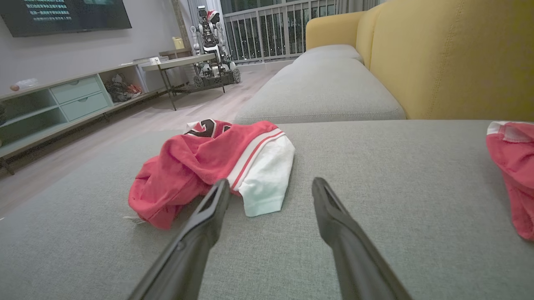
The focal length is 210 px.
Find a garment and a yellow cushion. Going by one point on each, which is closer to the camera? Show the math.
Garment: pixel (242, 153), depth ≈ 27.1 cm
Yellow cushion: pixel (453, 61), depth ≈ 46.5 cm
Depths: 27.1 < 46.5
Answer: garment
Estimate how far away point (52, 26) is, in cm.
180.7
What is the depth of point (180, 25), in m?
3.224
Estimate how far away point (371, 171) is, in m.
0.285
